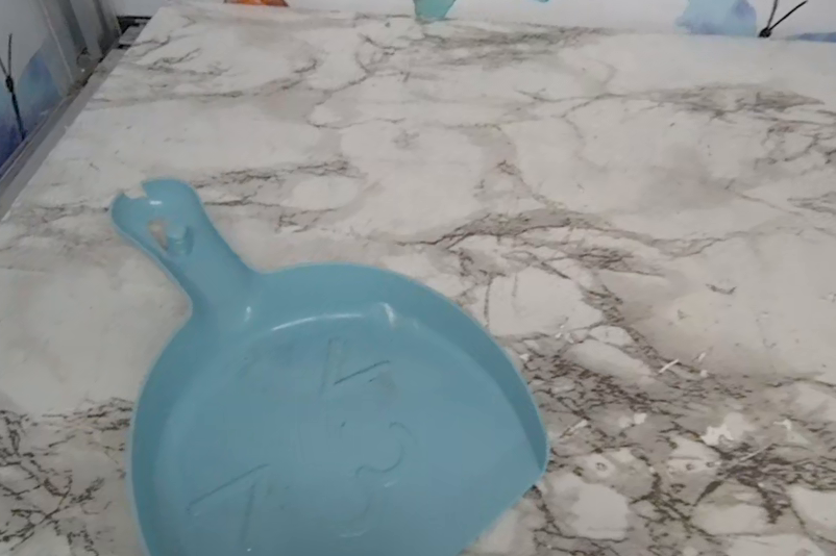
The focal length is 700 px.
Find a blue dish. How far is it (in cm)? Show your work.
Location: (327, 452)
Edges: (135, 514), (398, 274)
Size in pixels = sqrt((398 - 135)**2 + (514 - 274)**2) = 356 px
True size ~ 13.1 cm
Depth = focal length * true size / size in pixels = 700 * 13.1 / 356 = 25.8 cm
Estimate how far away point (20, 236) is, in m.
0.339
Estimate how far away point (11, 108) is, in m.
0.470
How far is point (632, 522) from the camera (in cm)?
25.1
